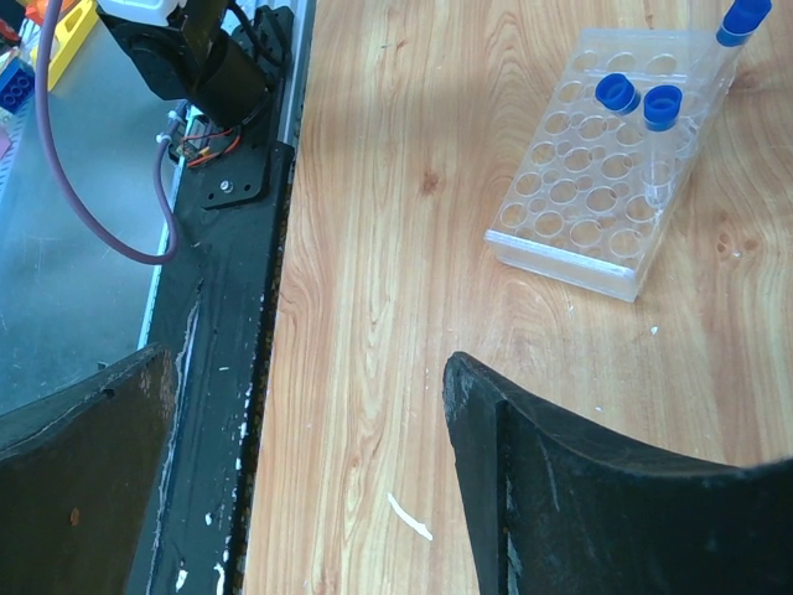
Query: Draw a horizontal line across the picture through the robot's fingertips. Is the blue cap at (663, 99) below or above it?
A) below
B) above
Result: B
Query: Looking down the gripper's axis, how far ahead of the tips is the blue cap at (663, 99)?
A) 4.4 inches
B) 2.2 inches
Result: A
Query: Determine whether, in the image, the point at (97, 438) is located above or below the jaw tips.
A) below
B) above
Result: A
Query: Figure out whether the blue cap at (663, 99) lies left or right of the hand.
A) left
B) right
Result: B
